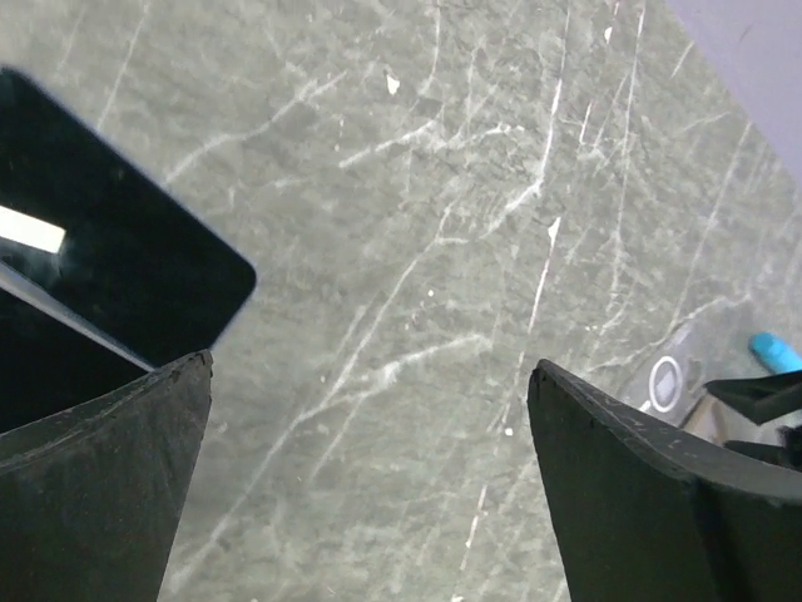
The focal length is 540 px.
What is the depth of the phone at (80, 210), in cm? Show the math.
Real size ≈ 6.7 cm
Edge pixels: (25, 277), (123, 159)
Size in the image = √((123 − 25)² + (277 − 159)²) = 153 px
Depth = focal length × real size ÷ size in the image = 540 × 6.7 ÷ 153 = 23.6 cm
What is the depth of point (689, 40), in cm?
55.8
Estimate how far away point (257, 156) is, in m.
0.294
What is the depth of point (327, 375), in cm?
31.9
